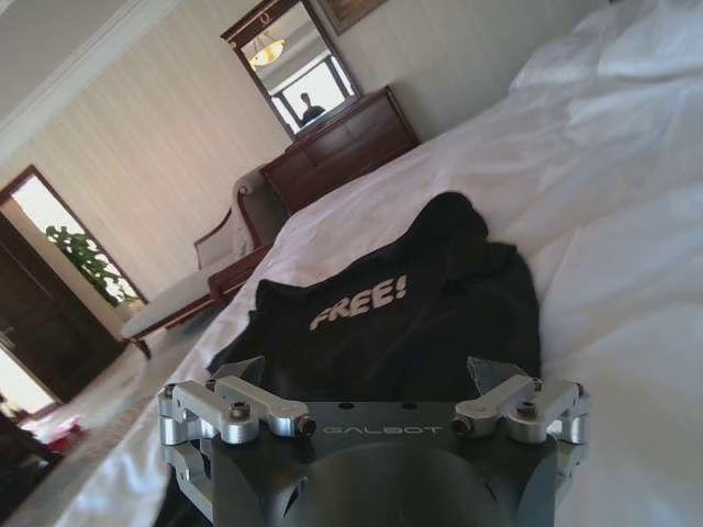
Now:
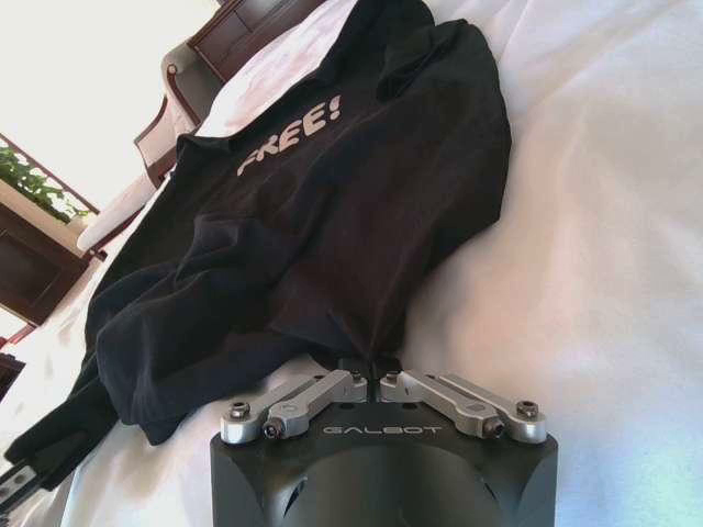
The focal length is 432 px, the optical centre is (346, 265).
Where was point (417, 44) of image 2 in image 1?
[475, 256]
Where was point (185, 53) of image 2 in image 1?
[255, 178]
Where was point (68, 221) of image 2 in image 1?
[116, 305]
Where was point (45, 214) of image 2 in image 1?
[98, 296]
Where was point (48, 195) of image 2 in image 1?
[105, 280]
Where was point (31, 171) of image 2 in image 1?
[96, 256]
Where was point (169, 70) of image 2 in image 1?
[240, 191]
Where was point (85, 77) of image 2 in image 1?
[165, 186]
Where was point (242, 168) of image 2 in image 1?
[314, 323]
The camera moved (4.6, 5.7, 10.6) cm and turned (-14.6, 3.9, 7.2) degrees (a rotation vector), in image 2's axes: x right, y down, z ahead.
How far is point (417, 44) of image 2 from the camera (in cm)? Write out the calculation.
Match in image 1: (475, 256)
Lens distortion: small
Corrected for the turn = (475, 256) rotated by (14.6, -3.9, -7.2) degrees = (439, 129)
Disparity in y = 129 − 44 = 85 px
Pixels from centre = 129 − 265 = -136 px
Depth = (focal length × move down − pixels from centre × move ahead) ÷ disparity = (432 × 5.7 − (-136) × 10.6) ÷ 85 = (2462.4 − (-1441.6)) ÷ 85 = 3904 ÷ 85 = 45.9 cm
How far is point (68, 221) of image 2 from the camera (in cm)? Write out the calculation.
Match in image 1: (116, 305)
Lens distortion: small
Corrected for the turn = (116, 305) rotated by (14.6, -3.9, -7.2) degrees = (77, 226)
Disparity in x = 77 − 68 = 9 px, too small to triangulate
Depth ≈ 483.5 cm
